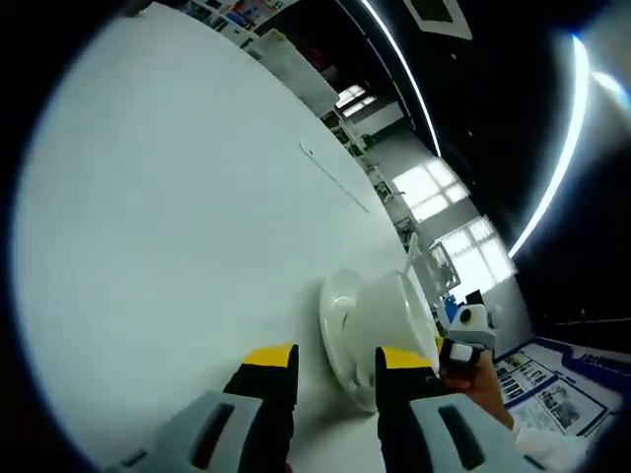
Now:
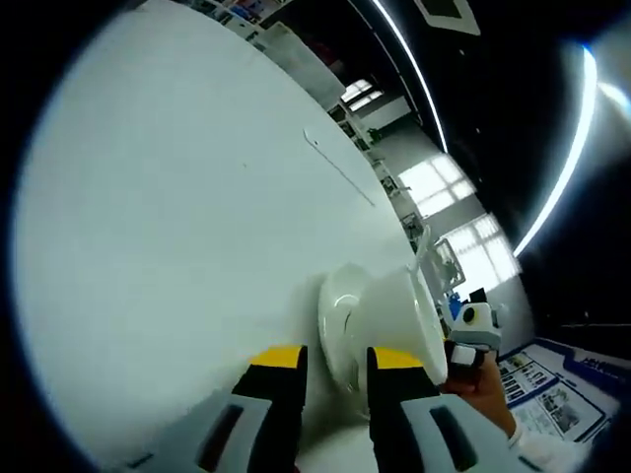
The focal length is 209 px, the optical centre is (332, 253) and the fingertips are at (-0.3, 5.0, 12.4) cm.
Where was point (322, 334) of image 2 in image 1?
[325, 336]
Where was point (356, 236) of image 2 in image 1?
[351, 242]
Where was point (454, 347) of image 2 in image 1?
[452, 345]
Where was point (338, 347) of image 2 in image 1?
[338, 347]
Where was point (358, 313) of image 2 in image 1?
[355, 315]
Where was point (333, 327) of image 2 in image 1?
[333, 328]
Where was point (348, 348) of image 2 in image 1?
[347, 348]
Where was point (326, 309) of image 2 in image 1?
[326, 312]
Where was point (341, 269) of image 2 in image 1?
[338, 273]
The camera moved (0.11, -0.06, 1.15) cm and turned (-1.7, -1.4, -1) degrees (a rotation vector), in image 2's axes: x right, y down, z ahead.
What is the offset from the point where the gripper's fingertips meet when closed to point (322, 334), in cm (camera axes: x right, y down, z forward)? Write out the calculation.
In image 1: (325, 336)
Lens distortion: small
Without the rotation = (325, 336) rotated by (1.7, 1.4, 1) degrees = (329, 329)
Parallax in x = 329 − 322 = 7 px, too small to triangulate
Depth by eye ≈ 12.5 cm
Right of the camera ≈ -0.6 cm
Down from the camera ≈ 5.2 cm
From the fingertips = (right, down, depth) − fingertips = (-0.6, 5.2, 12.5) − (-0.3, 5.0, 12.4) = (-0.3, 0.2, 0.1) cm
Between the fingers? yes
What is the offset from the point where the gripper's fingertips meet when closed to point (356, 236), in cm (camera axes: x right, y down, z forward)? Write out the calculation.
In image 1: (351, 242)
Lens distortion: small
Without the rotation = (351, 242) rotated by (1.7, 1.4, 1) degrees = (356, 236)
Parallax in x = 356 − 356 = 0 px, too small to triangulate
Depth by eye ≈ 31.0 cm
Right of the camera = (x − centre x) × depth / focal length = (356 − 332) × 31.0 / 209 = 3.6 cm
Down from the camera = (y − centre y) × depth / focal length = (236 − 253) × 31.0 / 209 = -2.5 cm
From the fingertips = (right, down, depth) − fingertips = (3.6, -2.5, 31.0) − (-0.3, 5.0, 12.4) = (3.9, -7.5, 18.6) cm
Between the fingers? no
